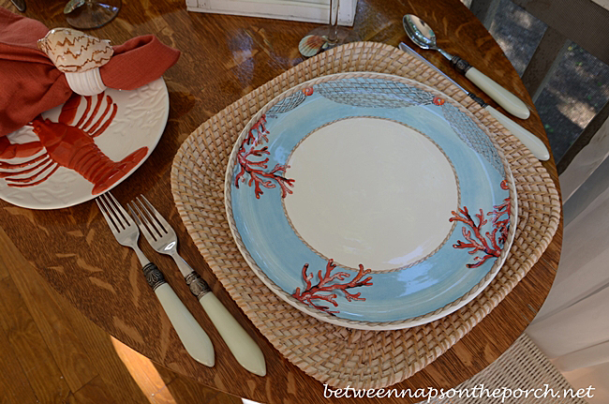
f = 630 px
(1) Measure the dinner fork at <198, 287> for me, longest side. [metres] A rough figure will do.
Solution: 0.21 metres, roughly.
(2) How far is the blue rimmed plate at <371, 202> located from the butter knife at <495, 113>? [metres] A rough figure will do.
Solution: Around 0.19 metres, point to point.
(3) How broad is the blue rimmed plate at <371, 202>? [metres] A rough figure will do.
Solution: I'd estimate 0.28 metres.
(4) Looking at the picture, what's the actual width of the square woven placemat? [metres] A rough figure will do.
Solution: I'd say 0.34 metres.
